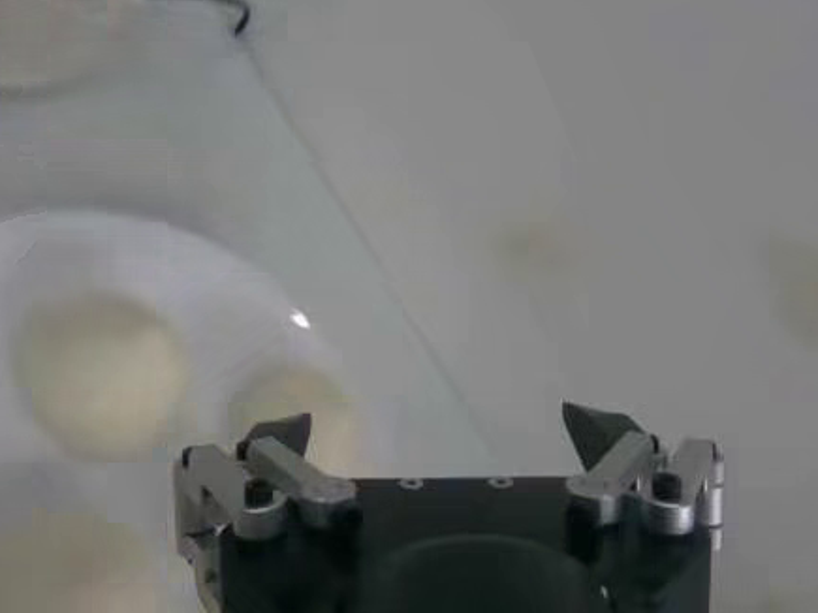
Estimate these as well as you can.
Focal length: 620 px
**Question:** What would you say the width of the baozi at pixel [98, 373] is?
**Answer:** 8.5 cm.

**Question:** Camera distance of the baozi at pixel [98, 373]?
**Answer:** 31.9 cm.

